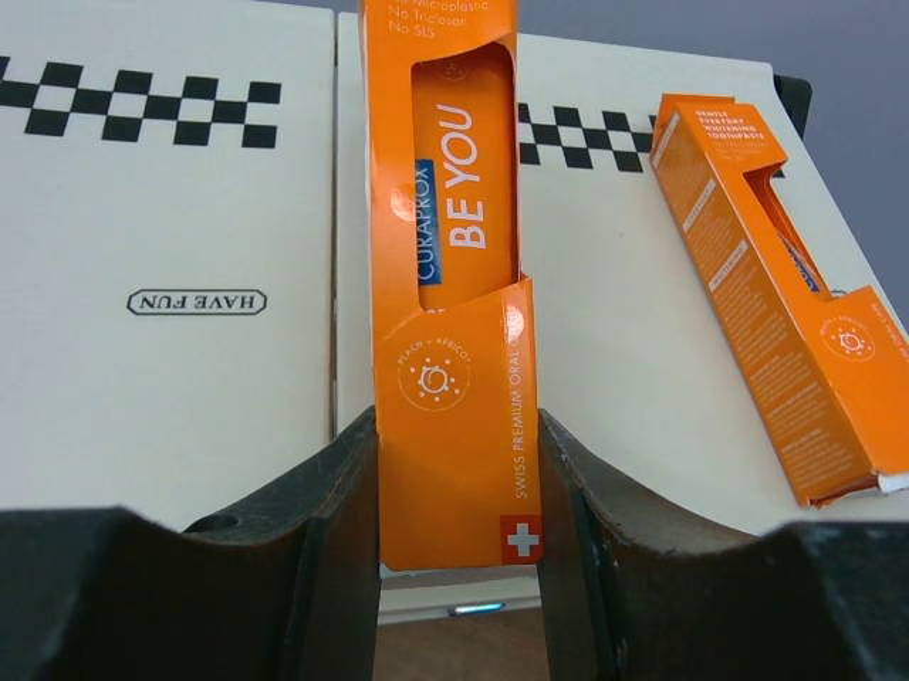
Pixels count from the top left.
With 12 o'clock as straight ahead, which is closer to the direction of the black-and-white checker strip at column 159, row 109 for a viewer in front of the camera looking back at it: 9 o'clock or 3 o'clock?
3 o'clock

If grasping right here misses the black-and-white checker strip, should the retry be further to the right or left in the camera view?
left

